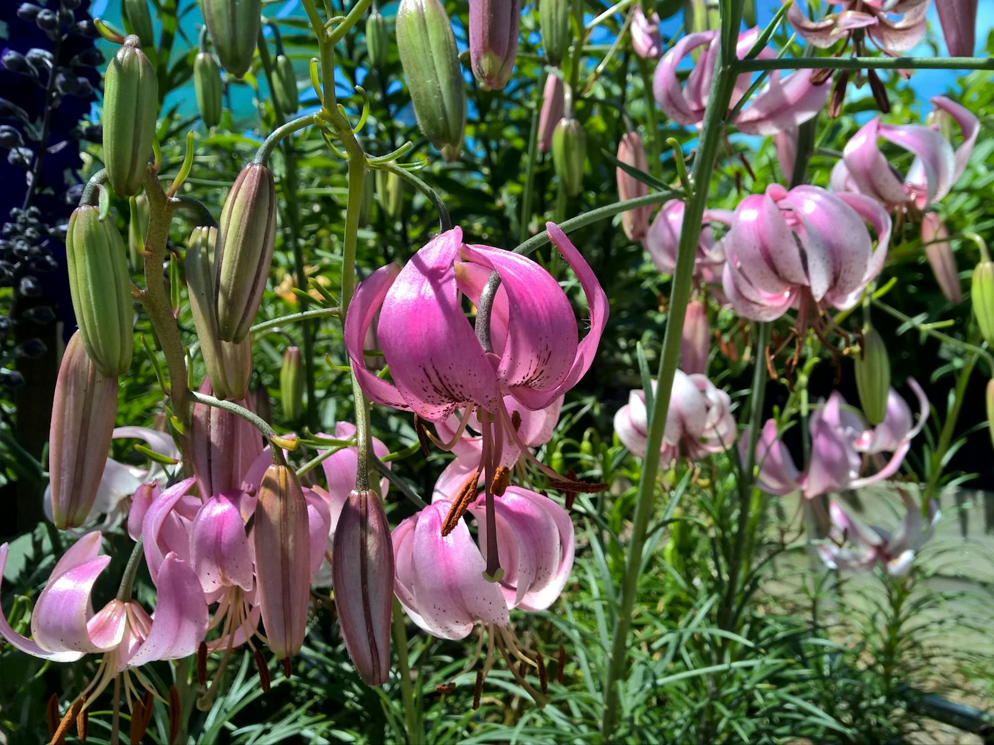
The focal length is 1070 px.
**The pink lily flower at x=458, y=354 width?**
56mm.

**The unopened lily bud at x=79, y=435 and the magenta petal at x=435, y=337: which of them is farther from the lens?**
The unopened lily bud.

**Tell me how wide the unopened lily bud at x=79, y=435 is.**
12mm.

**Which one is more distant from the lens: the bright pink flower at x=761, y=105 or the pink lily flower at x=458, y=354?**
The bright pink flower.

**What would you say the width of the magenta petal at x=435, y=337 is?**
15mm.

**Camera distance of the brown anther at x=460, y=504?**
199mm.

